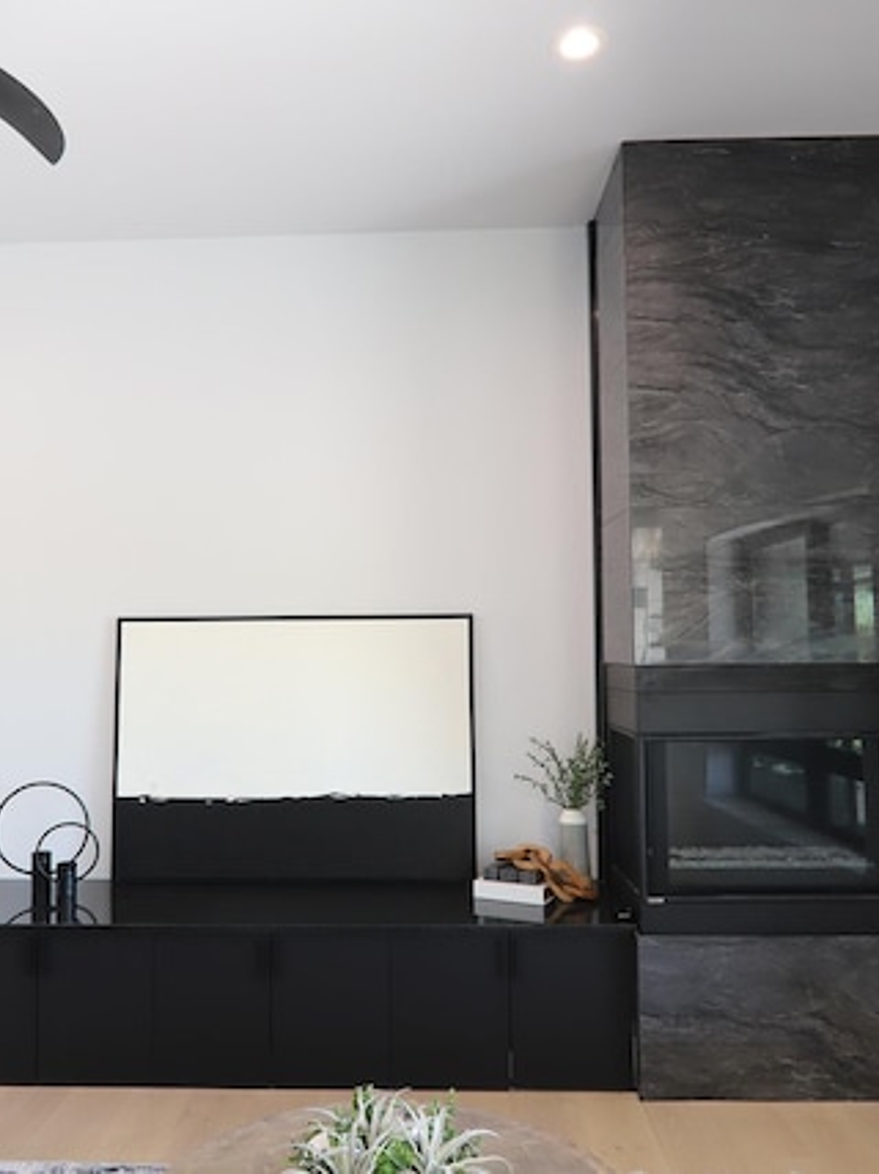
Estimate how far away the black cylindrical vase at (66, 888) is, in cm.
351.0
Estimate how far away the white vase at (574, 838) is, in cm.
374.4
